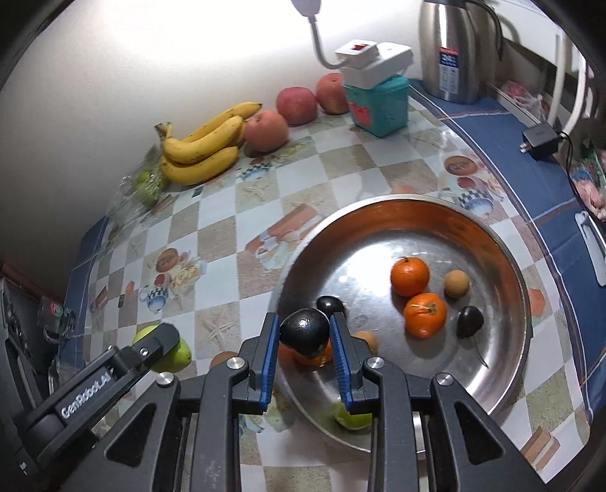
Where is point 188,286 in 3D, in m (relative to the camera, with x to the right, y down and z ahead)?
(-0.153, 0.035, 0.285)

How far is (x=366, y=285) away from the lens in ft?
0.712

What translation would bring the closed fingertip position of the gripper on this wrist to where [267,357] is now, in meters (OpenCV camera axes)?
(-0.014, 0.001, -0.047)

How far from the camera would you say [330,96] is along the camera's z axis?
0.322 metres

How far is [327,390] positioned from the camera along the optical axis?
7.17 inches

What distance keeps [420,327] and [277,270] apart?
0.521 ft

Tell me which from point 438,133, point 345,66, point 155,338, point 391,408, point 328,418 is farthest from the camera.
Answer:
point 438,133

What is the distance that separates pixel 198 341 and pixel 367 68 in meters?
0.389

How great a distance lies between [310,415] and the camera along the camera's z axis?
6.03 inches

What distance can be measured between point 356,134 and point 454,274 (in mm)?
258

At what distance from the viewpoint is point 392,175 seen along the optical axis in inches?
10.28

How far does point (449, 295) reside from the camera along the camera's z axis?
0.581 feet

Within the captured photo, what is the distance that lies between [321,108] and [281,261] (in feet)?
1.088

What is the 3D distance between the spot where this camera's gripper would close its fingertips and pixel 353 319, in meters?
0.093

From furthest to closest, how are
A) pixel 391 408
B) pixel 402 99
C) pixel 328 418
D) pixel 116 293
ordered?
pixel 116 293 → pixel 402 99 → pixel 328 418 → pixel 391 408

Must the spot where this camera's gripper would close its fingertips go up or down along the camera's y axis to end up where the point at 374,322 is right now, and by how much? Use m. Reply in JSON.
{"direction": "down", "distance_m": 0.020}

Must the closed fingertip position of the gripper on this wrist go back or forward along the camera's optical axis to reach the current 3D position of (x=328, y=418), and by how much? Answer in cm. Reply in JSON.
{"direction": "forward", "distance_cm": 2.8}

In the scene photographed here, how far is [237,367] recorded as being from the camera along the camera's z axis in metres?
0.073

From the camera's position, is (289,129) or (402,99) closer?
(402,99)

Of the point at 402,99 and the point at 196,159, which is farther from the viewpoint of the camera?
the point at 196,159

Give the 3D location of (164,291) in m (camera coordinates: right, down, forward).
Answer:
(-0.202, 0.046, 0.296)

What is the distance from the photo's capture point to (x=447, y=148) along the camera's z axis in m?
0.256

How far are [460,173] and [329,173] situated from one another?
0.582 ft

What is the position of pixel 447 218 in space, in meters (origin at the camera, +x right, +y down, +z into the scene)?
(0.143, -0.041, 0.193)

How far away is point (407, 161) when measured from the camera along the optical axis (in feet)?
0.871

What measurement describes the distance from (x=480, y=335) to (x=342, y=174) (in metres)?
0.247

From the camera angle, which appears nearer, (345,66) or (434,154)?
(345,66)
